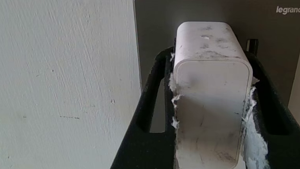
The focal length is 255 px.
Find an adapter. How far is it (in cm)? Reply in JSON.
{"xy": [211, 95], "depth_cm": 9.8}
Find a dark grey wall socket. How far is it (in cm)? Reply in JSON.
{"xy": [152, 25], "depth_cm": 12.9}
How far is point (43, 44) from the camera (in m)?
0.14
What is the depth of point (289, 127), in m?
0.08
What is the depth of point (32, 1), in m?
0.13
